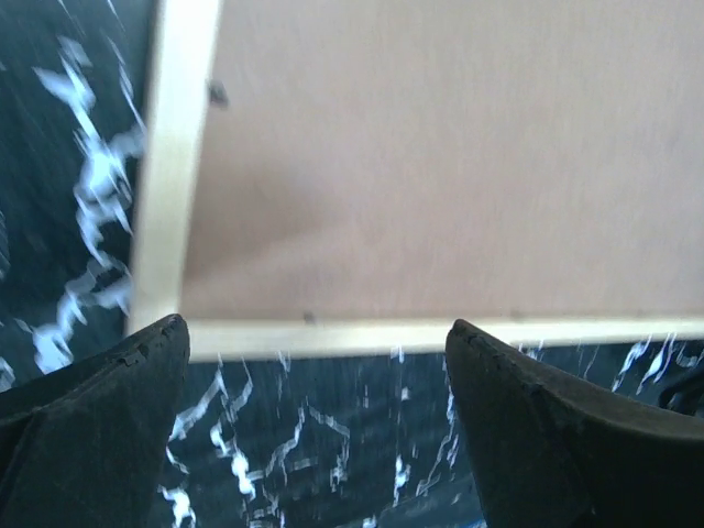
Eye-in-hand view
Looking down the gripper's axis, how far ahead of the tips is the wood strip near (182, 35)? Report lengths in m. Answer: approximately 0.072 m
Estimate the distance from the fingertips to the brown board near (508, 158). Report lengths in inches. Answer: approximately 5.4 in
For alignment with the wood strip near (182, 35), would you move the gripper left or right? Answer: left
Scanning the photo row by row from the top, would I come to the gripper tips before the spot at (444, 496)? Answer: yes
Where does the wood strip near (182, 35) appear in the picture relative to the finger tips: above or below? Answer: above
